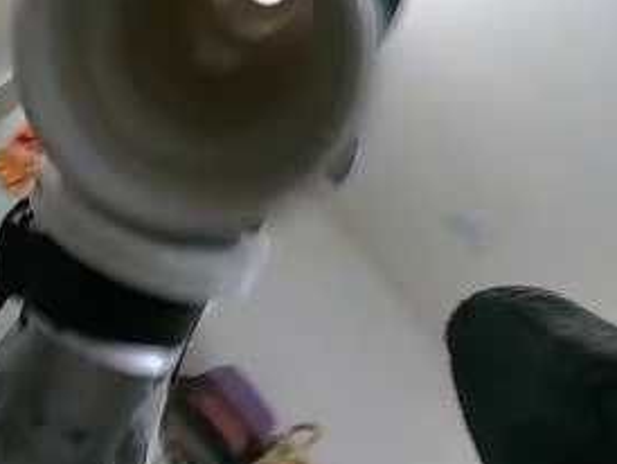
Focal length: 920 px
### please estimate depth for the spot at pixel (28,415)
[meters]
0.226 meters, roughly.

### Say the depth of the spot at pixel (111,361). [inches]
8.5 inches or so.

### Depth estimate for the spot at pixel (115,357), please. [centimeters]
Close to 21.6 centimeters.

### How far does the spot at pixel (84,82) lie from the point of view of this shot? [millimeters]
129 millimeters, roughly.

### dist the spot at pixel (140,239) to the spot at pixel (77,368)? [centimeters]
Close to 5.0 centimeters.

